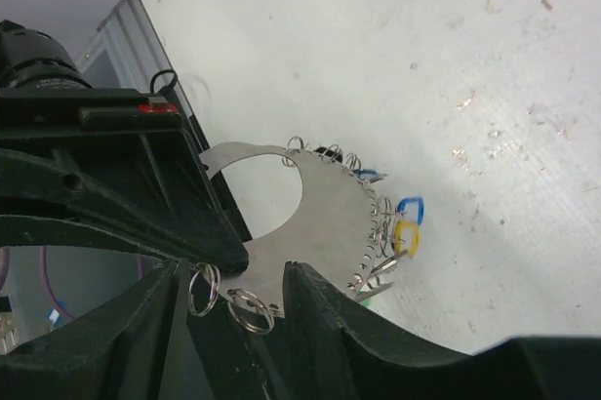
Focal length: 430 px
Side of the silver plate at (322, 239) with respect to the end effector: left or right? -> Right, no doubt.
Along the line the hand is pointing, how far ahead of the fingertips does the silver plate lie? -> The silver plate: 50 mm.
